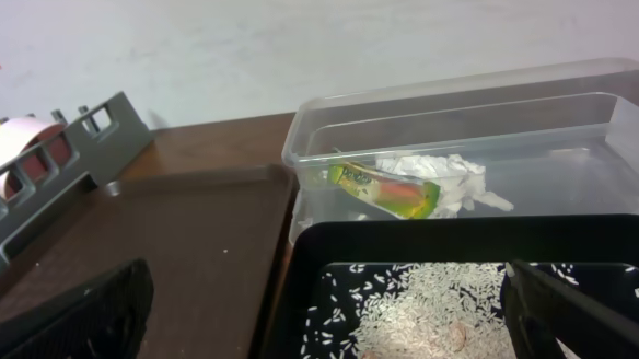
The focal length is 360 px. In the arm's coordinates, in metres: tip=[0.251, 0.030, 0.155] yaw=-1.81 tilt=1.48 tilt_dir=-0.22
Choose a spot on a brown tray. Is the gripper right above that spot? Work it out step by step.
Brown tray: at (172, 251)
Where the gripper would land: below the picture
Offset right in the picture ≈ -0.195 m
Offset up in the picture ≈ 0.208 m
Picture right, in the arm's axes = (cos(yaw), sin(yaw)) = (cos(-1.81), sin(-1.81)) = (-0.237, -0.972)
Picture up, in the arm's axes = (-sin(yaw), cos(yaw)) = (0.972, -0.237)
Move = offset right × picture right + offset up × picture up = -0.195 × (-0.237, -0.972) + 0.208 × (0.972, -0.237) = (0.248, 0.140) m
New position = tip + move = (0.251, 0.030) + (0.248, 0.140) = (0.499, 0.170) m
Distance to move = √(0.248² + 0.140²) = 0.285 m
Lined up (within 0.02 m)? 0.285 ≥ 0.02, so no
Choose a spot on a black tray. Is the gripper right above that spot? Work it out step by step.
Black tray: at (336, 243)
Where the gripper would land: below the picture
Offset right in the picture ≈ -0.019 m
Offset up in the picture ≈ 0.169 m
Picture right, in the arm's axes = (cos(yaw), sin(yaw)) = (cos(-1.81), sin(-1.81)) = (-0.237, -0.972)
Picture up, in the arm's axes = (-sin(yaw), cos(yaw)) = (0.972, -0.237)
Move = offset right × picture right + offset up × picture up = -0.019 × (-0.237, -0.972) + 0.169 × (0.972, -0.237) = (0.169, -0.022) m
New position = tip + move = (0.251, 0.030) + (0.169, -0.022) = (0.420, 0.008) m
Distance to move = √(0.169² + (-0.022)²) = 0.170 m
Lined up (within 0.02 m)? 0.170 ≥ 0.02, so no
